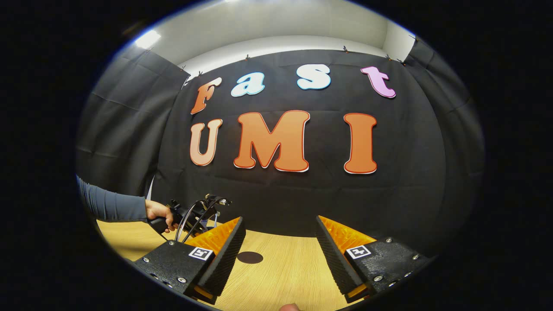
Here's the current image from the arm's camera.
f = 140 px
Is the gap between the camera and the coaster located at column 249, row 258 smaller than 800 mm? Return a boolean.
true
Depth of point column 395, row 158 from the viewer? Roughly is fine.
around 414 mm
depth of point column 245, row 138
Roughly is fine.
around 634 mm
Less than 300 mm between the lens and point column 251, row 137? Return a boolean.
false
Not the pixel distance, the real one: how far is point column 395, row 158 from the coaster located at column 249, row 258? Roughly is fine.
around 704 mm
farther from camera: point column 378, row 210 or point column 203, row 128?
point column 203, row 128
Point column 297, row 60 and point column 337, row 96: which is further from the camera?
point column 297, row 60
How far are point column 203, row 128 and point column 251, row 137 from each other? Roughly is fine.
around 381 mm
